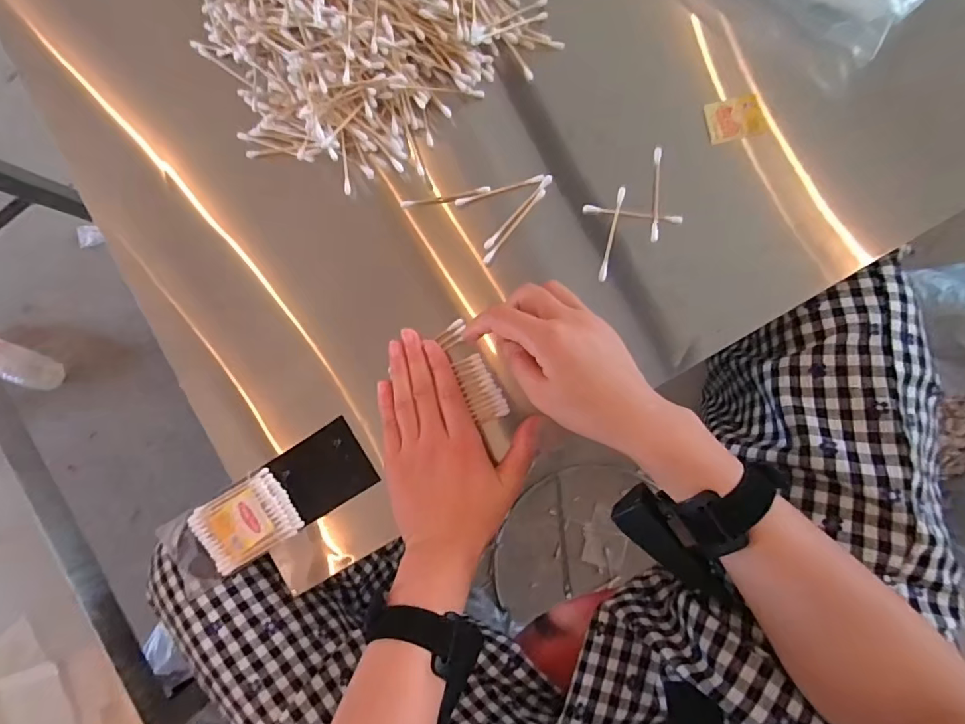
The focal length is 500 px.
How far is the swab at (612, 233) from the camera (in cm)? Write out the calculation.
Edges: (623, 185), (601, 282)
Real span ≈ 7.4 cm
Span in the image = √((623 - 601)² + (282 - 185)²) = 99 px
Depth = focal length · real span / span in the image = 500 · 7.4 / 99 = 37.4 cm
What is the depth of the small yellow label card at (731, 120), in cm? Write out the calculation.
Edges: (706, 126), (762, 112)
Real span ≈ 4.2 cm
Span in the image = √((762 - 706)² + (126 - 112)²) = 58 px
Depth = focal length · real span / span in the image = 500 · 4.2 / 58 = 36.2 cm
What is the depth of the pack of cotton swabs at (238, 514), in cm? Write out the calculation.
Edges: (203, 547), (288, 495)
Real span ≈ 8.1 cm
Span in the image = √((288 - 203)² + (547 - 495)²) = 100 px
Depth = focal length · real span / span in the image = 500 · 8.1 / 100 = 40.5 cm
